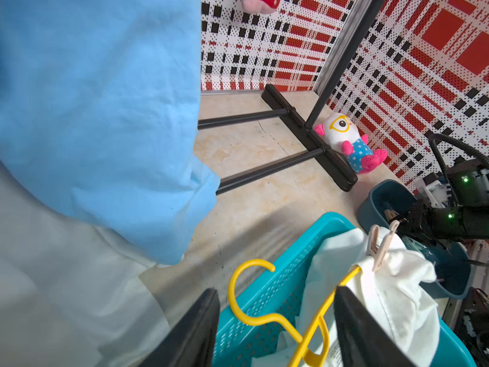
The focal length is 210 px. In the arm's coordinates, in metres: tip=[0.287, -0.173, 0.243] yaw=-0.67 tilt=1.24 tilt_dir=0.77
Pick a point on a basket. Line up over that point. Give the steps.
Basket: at (261, 294)
Where the gripper would land: (211, 353)
Offset right in the picture ≈ 0.034 m
Offset up in the picture ≈ 0.041 m
Picture right, in the arm's axes = (cos(yaw), sin(yaw)) = (cos(-0.67), sin(-0.67)) = (0.784, -0.621)
Picture up, in the arm's axes = (-sin(yaw), cos(yaw)) = (0.621, 0.784)
Move = offset right · picture right + offset up · picture up = 0.034 · (0.784, -0.621) + 0.041 · (0.621, 0.784) = (0.052, 0.011) m
Goal = tip + move = (0.287, -0.173) + (0.052, 0.011) = (0.339, -0.162) m
Length of the move = √(0.052² + 0.011²) = 0.053 m
Lined up already (within 0.02 m)? 0.053 ≥ 0.02, so no
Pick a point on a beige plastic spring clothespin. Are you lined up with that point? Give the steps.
Beige plastic spring clothespin: at (385, 243)
Where the gripper would land: (211, 353)
Offset right in the picture ≈ 0.174 m
Offset up in the picture ≈ 0.092 m
Picture right, in the arm's axes = (cos(yaw), sin(yaw)) = (cos(-0.67), sin(-0.67)) = (0.784, -0.621)
Picture up, in the arm's axes = (-sin(yaw), cos(yaw)) = (0.621, 0.784)
Move = offset right · picture right + offset up · picture up = 0.174 · (0.784, -0.621) + 0.092 · (0.621, 0.784) = (0.194, -0.036) m
Goal = tip + move = (0.287, -0.173) + (0.194, -0.036) = (0.481, -0.209) m
Length of the move = √(0.194² + (-0.036)²) = 0.197 m
Lined up (within 0.02 m)? 0.197 ≥ 0.02, so no
